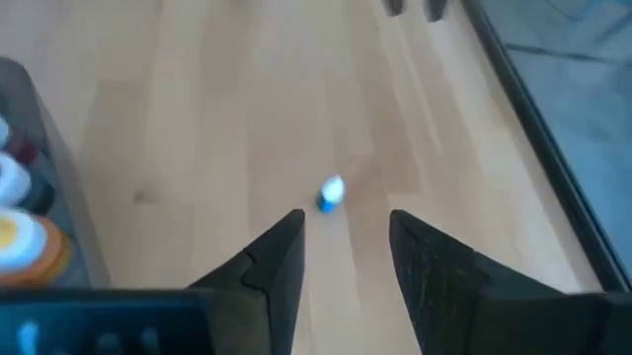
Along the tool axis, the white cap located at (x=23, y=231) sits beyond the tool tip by 0.033 meters.
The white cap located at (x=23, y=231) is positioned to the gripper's left.
